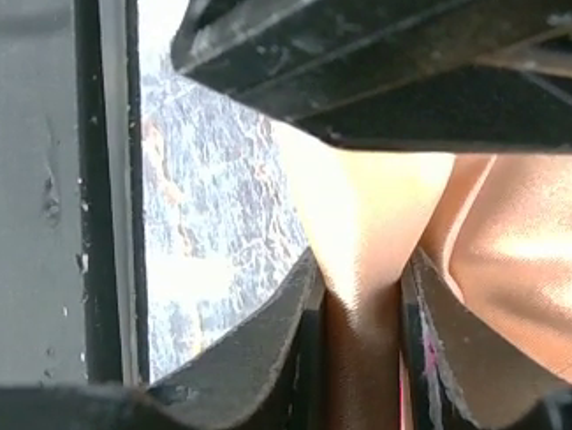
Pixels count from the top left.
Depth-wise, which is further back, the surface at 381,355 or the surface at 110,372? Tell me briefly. Looks like the surface at 110,372.
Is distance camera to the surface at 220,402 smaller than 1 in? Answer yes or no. no
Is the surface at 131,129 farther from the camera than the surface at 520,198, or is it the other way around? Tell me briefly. Looks like the surface at 131,129.
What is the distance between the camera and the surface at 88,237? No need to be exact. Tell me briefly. 9 in or so.
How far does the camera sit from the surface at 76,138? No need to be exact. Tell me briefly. Around 9 in.
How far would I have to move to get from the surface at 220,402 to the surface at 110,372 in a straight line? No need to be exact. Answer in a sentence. I get 8 in.
